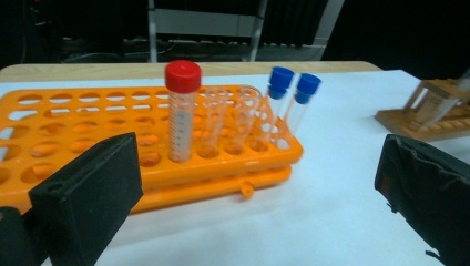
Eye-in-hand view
1. Compared with the orange rack seen at <58, 120>, which side is the red cap seen at <182, 70> on in the image, left or right?
right
2. Considering only the vertical axis of the image, is the orange rack seen at <58, 120> down or up from the red cap seen at <182, 70>?
down
3. In this gripper camera view, is the red cap seen at <182, 70> too wide to fit between fingers that open to 0.9 cm? Answer yes or no.
Yes
